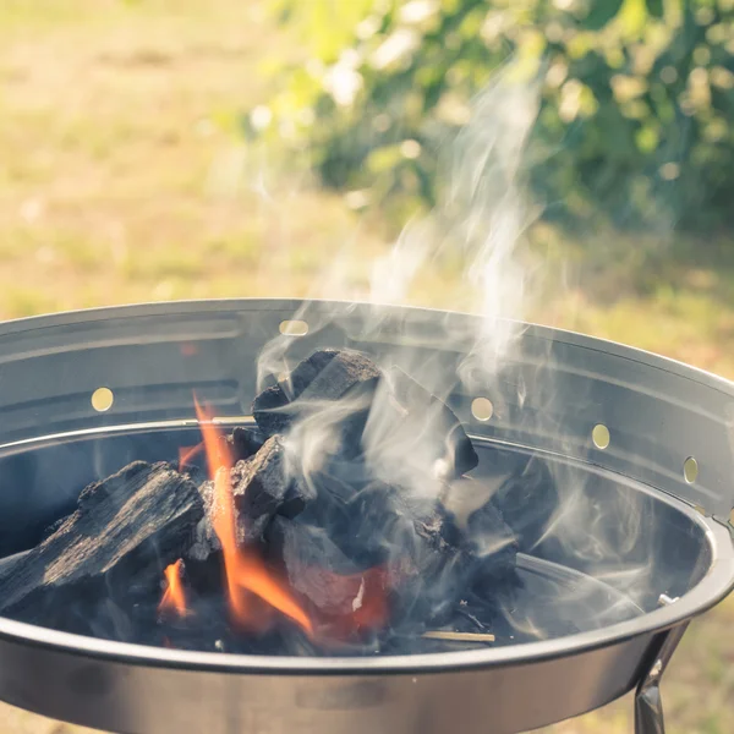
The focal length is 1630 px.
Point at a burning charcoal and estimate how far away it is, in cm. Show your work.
Location: (319, 388)
Edges: (252, 414), (379, 371)
Span in pixels = √((379 − 252)² + (414 − 371)²) = 134 px
Physical span ≈ 7.2 cm
Depth = focal length × physical span / span in pixels = 1630 × 7.2 / 134 = 87.6 cm
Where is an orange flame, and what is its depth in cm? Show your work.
Location: (225, 531)
Edges: (193, 399), (308, 634)
Span in pixels = √((308 − 193)² + (634 − 399)²) = 262 px
Physical span ≈ 12.8 cm
Depth = focal length × physical span / span in pixels = 1630 × 12.8 / 262 = 79.6 cm
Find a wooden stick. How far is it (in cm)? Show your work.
Location: (459, 636)
Edges: (421, 635), (493, 637)
Span in pixels = √((493 − 421)² + (637 − 635)²) = 72 px
Physical span ≈ 3.6 cm
Depth = focal length × physical span / span in pixels = 1630 × 3.6 / 72 = 81.5 cm
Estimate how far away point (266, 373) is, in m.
0.99
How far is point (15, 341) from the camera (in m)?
0.92
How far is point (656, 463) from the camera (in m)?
0.91
